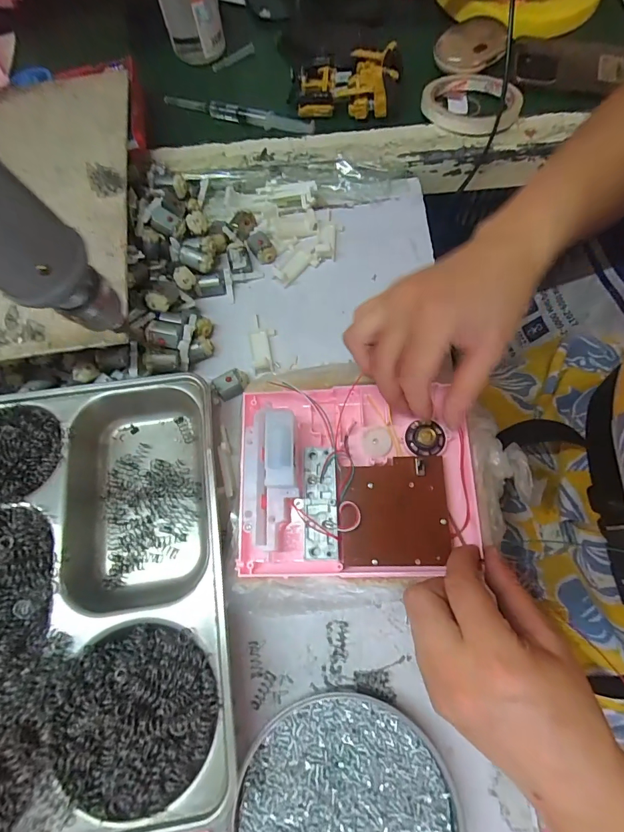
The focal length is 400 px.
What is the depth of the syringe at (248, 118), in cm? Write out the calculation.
Endpoints: (164, 97), (314, 132)
Real span ≈ 16.5 cm
Span in the image = √((314 - 164)² + (132 - 97)²) = 154 px
Depth = focal length × real span / span in the image = 400 × 16.5 / 154 = 42.9 cm
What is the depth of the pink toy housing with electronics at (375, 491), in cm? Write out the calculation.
Endpoints: (240, 482), (475, 482)
Real span ≈ 16.3 cm
Span in the image = 475 - 240 = 235 px
Depth = focal length × real span / span in the image = 400 × 16.3 / 235 = 27.7 cm
